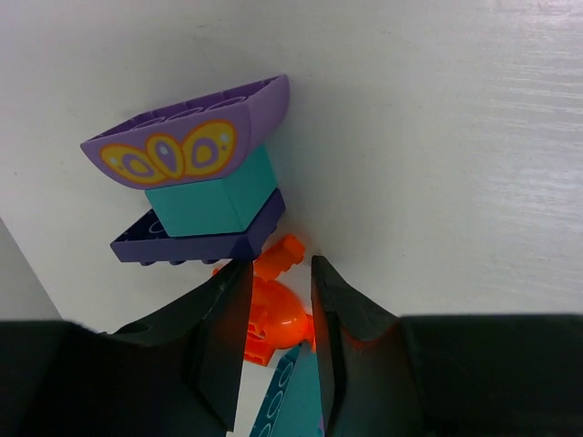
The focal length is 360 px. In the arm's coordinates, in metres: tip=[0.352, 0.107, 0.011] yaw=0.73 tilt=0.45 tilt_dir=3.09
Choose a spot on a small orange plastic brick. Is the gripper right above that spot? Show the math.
Small orange plastic brick: pixel (288, 250)
Going straight down, the gripper lands at: (280, 262)
Offset right in the picture ≈ 0.004 m
Offset up in the picture ≈ 0.006 m
Picture right, in the arm's axes = (cos(yaw), sin(yaw)) = (cos(0.73), sin(0.73)) = (0.745, 0.667)
Picture up, in the arm's axes = (-sin(yaw), cos(yaw)) = (-0.667, 0.745)
Move = offset right * picture right + offset up * picture up = 0.004 * (0.745, 0.667) + 0.006 * (-0.667, 0.745) = (-0.001, 0.007) m
Goal = tip + move = (0.352, 0.107) + (-0.001, 0.007) = (0.351, 0.114) m
Distance to move = sqrt((-0.001)^2 + 0.007^2) = 0.007 m
Lined up (within 0.02 m)? 0.007 < 0.02, so yes
